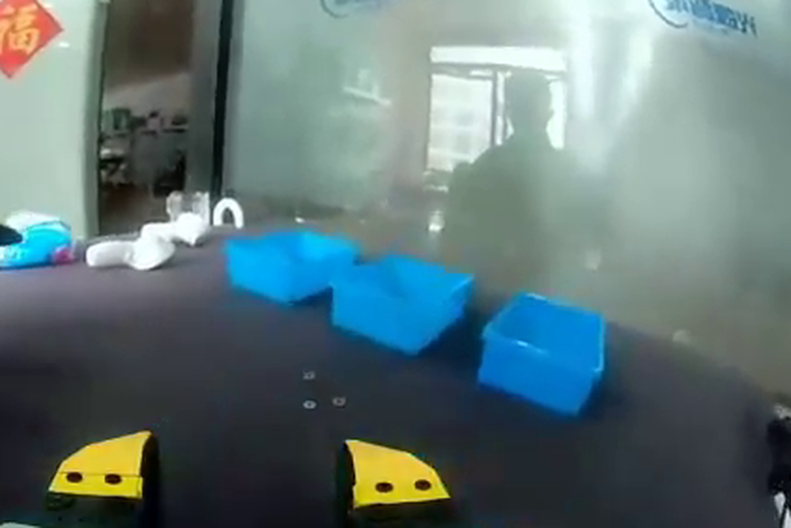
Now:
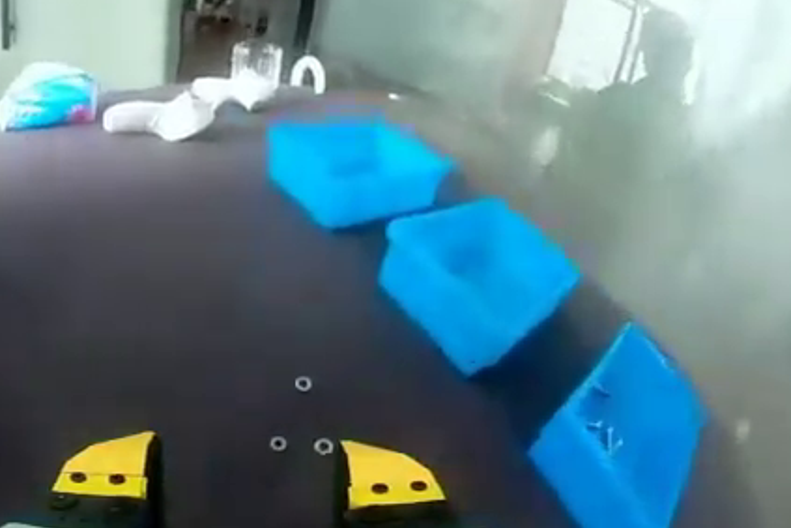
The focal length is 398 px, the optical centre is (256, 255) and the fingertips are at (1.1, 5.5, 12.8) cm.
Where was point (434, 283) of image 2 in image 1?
[371, 305]
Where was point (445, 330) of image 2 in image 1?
[389, 331]
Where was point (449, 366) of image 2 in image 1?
[400, 354]
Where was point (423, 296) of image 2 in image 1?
[366, 316]
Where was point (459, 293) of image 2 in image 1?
[389, 300]
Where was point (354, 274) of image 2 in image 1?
[316, 323]
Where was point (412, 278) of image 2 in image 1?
[354, 307]
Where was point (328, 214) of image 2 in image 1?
[286, 292]
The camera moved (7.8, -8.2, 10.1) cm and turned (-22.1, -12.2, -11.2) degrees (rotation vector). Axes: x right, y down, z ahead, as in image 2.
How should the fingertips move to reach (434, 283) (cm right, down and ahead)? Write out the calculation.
In image 1: (371, 305)
Lens distortion: small
Corrected for the turn = (371, 305) rotated by (22.1, 12.2, 11.2) degrees = (476, 180)
Shift in y = 180 − 283 = -103 px
Pixels from centre = 180 − 255 = -75 px
Depth = (focal length × move down − pixels from centre × move ahead) ÷ shift = (398 × (-8.2) − (-75) × 10.1) ÷ (-103) = (-3263.6 − (-757.5)) ÷ (-103) = -2506.1 ÷ (-103) = 24.3 cm
Right of the camera ≈ 11.7 cm
Down from the camera ≈ 1.9 cm
Offset = (right, down, depth) − fingertips = (11.7, 1.9, 24.3) − (1.1, 5.5, 12.8) = (10.6, -3.6, 11.5) cm
Between the fingers? no
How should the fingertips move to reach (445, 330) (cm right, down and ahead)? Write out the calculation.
In image 1: (389, 331)
Lens distortion: significant, but it mostly cancels in the depth
Corrected for the turn = (389, 331) rotated by (22.1, 12.2, 11.2) degrees = (486, 212)
Shift in y = 212 − 330 = -118 px
Pixels from centre = 212 − 255 = -43 px
Depth = (focal length × move down − pixels from centre × move ahead) ÷ shift = (398 × (-8.2) − (-43) × 10.1) ÷ (-118) = (-3263.6 − (-434.3)) ÷ (-118) = -2829.3 ÷ (-118) = 24.0 cm
Right of the camera ≈ 12.6 cm
Down from the camera ≈ 5.0 cm
Offset = (right, down, depth) − fingertips = (12.6, 5.0, 24.0) − (1.1, 5.5, 12.8) = (11.5, -0.5, 11.2) cm
Between the fingers? no
